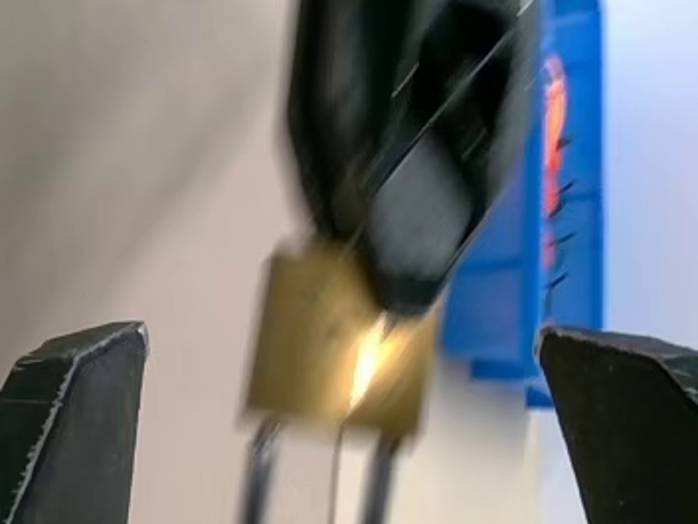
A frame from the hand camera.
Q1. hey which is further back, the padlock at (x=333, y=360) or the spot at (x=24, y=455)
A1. The padlock at (x=333, y=360).

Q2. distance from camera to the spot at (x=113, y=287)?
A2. Approximately 214 mm.

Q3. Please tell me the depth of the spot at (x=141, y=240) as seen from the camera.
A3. Approximately 227 mm.

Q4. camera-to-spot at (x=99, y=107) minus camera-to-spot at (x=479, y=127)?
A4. Approximately 118 mm.

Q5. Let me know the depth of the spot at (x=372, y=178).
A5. Approximately 91 mm.

